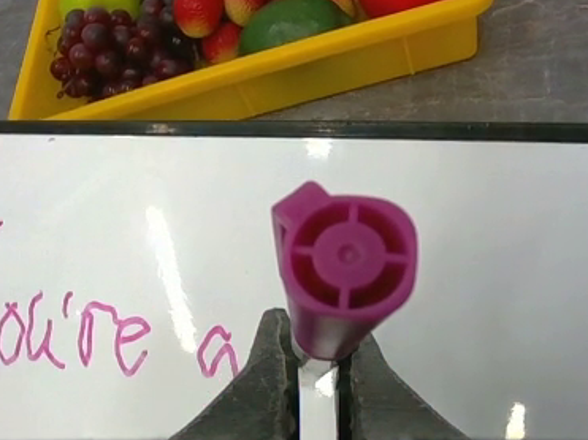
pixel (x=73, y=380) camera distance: 10.2 in
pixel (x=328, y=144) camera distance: 8.0 in
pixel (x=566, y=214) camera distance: 6.8 in
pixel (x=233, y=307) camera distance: 8.8 in
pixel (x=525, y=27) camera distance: 18.0 in
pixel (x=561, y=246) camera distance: 6.8 in
